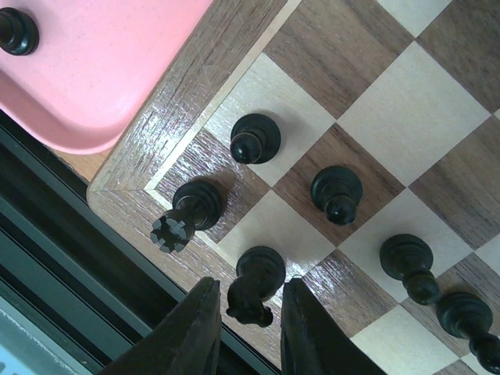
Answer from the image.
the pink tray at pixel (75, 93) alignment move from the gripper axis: 7.7 centimetres to the left, then 5.2 centimetres up.
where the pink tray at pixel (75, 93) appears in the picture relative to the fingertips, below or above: Above.
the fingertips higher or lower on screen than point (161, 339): Higher.
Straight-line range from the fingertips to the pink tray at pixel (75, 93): 11.2 centimetres.
